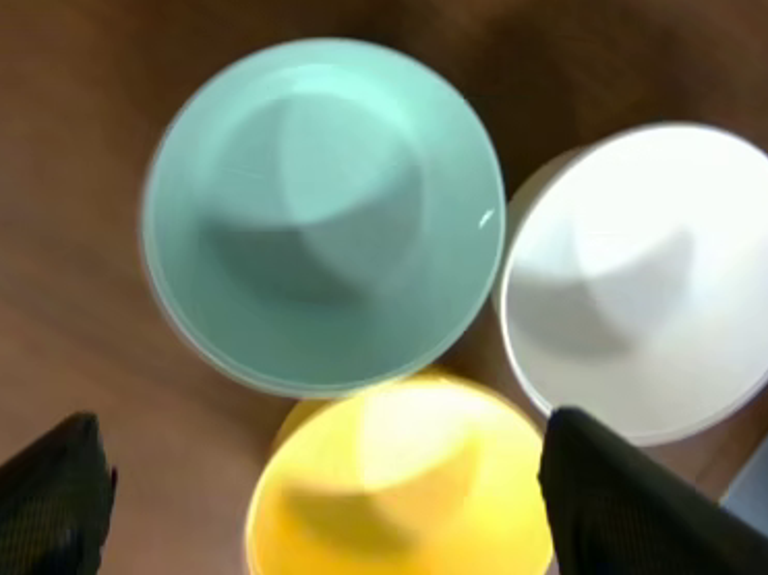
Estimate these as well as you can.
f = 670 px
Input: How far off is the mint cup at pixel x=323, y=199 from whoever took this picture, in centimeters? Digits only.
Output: 27.0
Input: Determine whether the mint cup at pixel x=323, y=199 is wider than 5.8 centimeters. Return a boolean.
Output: True
